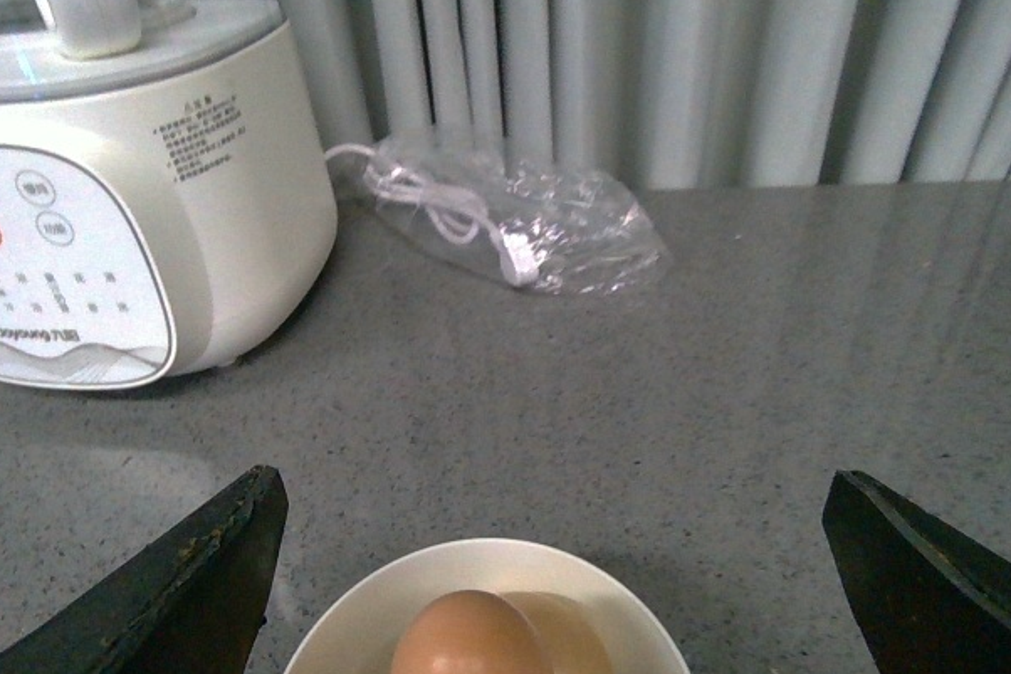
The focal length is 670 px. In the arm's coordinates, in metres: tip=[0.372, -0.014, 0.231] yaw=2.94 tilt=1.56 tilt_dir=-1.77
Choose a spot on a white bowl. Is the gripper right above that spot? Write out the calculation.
White bowl: pixel (647, 649)
Going straight down, the gripper lands: below the image
Error right in the image ≈ 0.027 m
Error up in the image ≈ 0.045 m
Image right, in the arm's axes = (cos(yaw), sin(yaw)) = (cos(2.94), sin(2.94)) = (-0.980, 0.200)
Image up, in the arm's axes = (-sin(yaw), cos(yaw)) = (-0.200, -0.980)
Move = error right × image right + error up × image up = 0.027 × (-0.980, 0.200) + 0.045 × (-0.200, -0.980) = (-0.035, -0.039) m
New position = tip + move = (0.372, -0.014) + (-0.035, -0.039) = (0.337, -0.053) m
Length of the move = √((-0.035)² + (-0.039)²) = 0.052 m
Lined up (within 0.02 m)? 0.052 ≥ 0.02, so no
